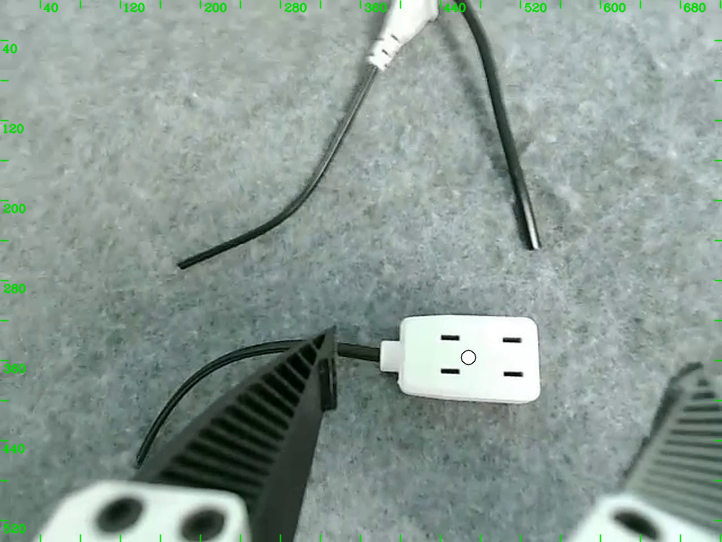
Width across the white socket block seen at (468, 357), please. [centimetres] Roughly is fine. 3 cm
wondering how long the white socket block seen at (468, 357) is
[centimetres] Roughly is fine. 6 cm
